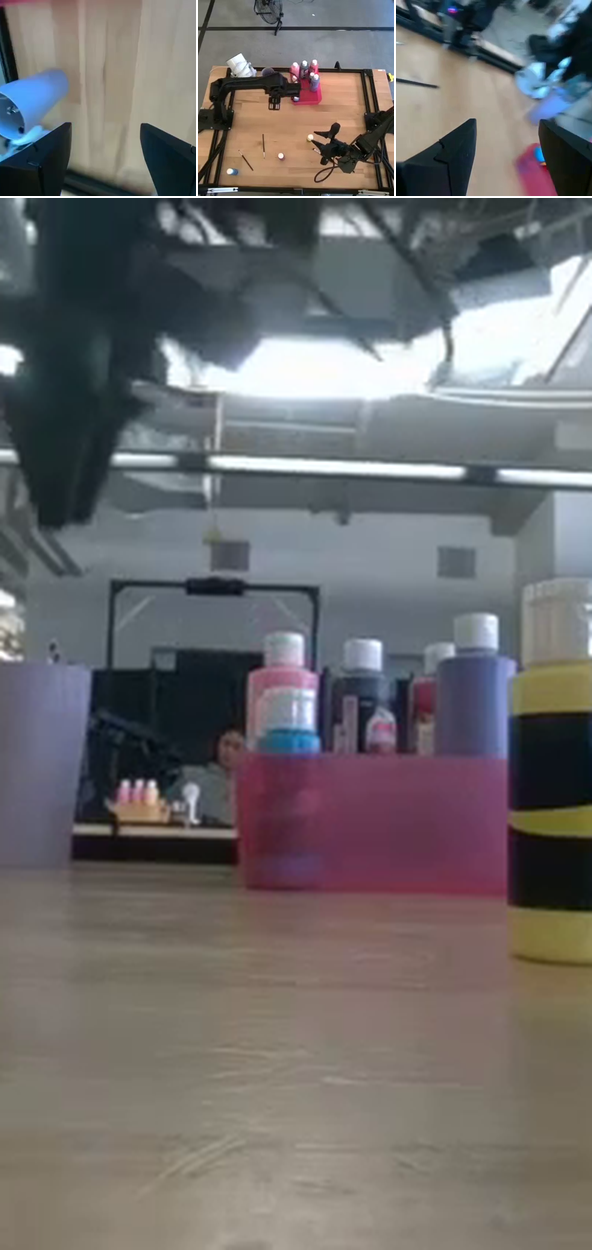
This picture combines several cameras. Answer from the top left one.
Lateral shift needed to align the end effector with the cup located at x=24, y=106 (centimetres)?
9.1 centimetres to the left to line up with the cup located at x=24, y=106.
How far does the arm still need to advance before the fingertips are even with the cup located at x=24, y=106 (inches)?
Close to 4.2 inches.
